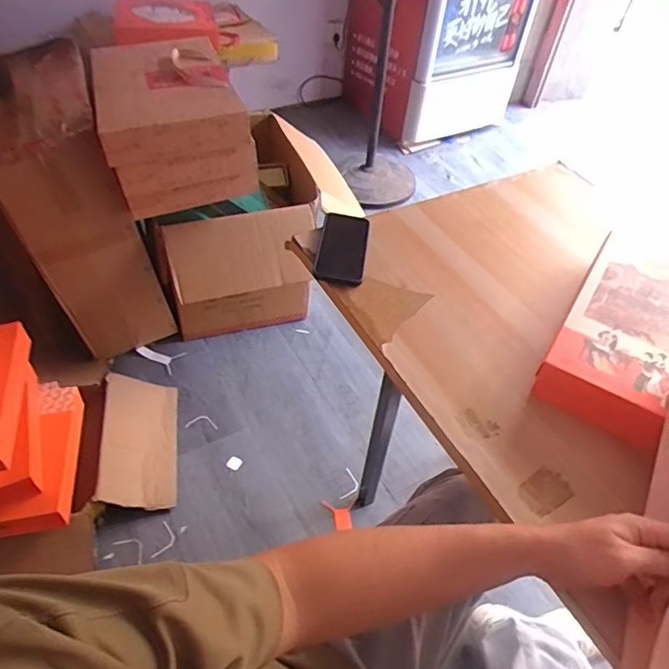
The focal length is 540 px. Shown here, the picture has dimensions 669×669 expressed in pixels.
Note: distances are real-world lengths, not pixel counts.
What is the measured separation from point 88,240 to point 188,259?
0.796 feet

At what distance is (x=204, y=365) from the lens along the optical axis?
1.677 metres

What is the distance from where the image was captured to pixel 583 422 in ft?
2.158

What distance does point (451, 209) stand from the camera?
975mm

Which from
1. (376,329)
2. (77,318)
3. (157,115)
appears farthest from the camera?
(77,318)

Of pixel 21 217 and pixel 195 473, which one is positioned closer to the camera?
pixel 21 217

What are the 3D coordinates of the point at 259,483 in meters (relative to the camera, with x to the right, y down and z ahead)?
(-0.200, 0.395, 1.432)

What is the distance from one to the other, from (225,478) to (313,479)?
233 mm

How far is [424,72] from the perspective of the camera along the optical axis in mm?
2521

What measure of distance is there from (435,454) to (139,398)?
0.838 metres

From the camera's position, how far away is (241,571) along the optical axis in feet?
1.432

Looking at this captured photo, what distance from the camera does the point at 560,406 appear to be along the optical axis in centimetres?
66.6

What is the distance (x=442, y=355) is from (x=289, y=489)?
83.1 centimetres

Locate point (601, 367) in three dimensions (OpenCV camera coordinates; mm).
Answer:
(325, 40, 657)

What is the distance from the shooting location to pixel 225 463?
145.5cm

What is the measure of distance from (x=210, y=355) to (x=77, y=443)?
1.780ft

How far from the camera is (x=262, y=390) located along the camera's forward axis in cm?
162.0

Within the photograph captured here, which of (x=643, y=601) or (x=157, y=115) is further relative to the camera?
(x=157, y=115)

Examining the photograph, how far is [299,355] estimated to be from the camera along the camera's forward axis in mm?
1759

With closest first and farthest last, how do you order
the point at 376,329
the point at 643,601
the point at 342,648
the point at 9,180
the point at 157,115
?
the point at 643,601, the point at 342,648, the point at 376,329, the point at 9,180, the point at 157,115

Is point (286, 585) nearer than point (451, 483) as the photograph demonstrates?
Yes

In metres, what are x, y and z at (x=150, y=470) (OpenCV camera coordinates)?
(-0.467, 0.345, 1.363)

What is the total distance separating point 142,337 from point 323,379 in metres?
0.563
